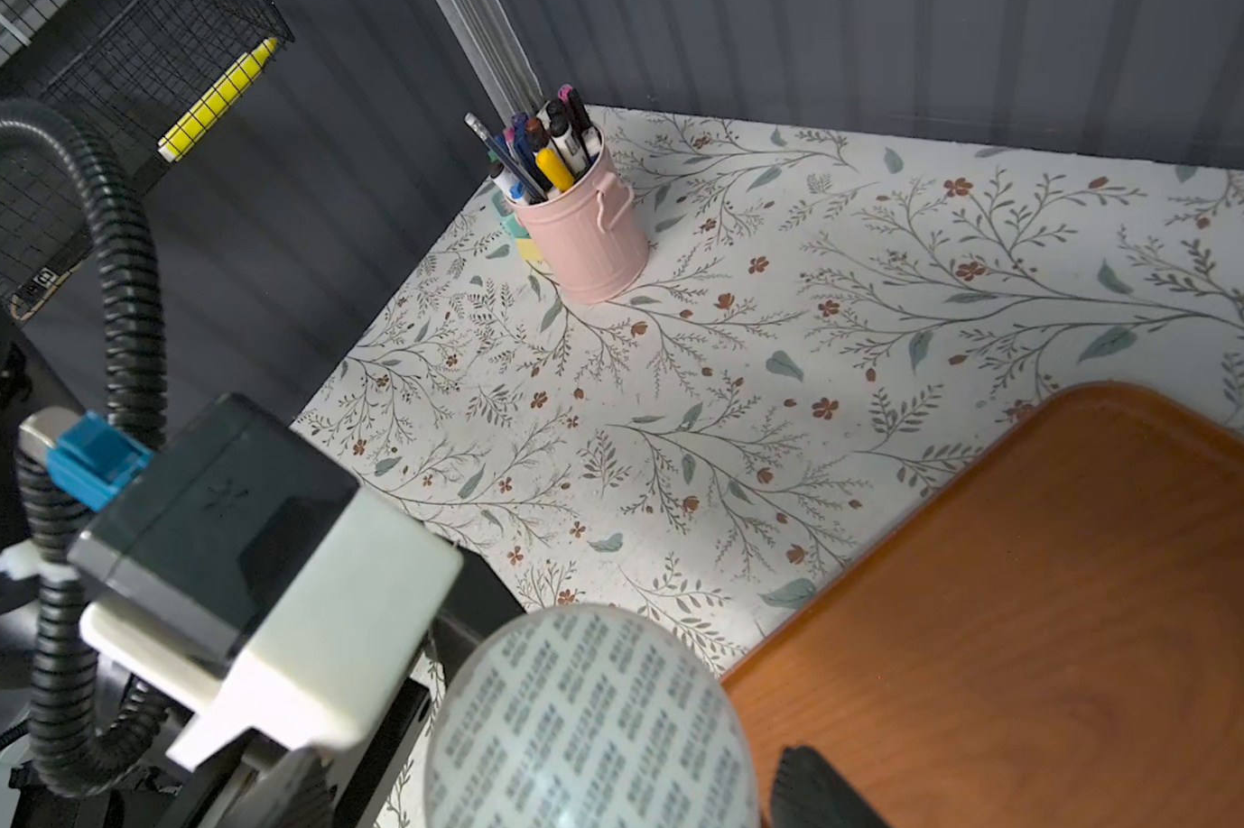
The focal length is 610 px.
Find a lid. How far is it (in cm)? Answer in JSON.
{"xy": [591, 796], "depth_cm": 9.9}
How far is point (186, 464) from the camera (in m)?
0.086
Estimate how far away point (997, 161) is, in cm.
44.6
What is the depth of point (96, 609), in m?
0.099
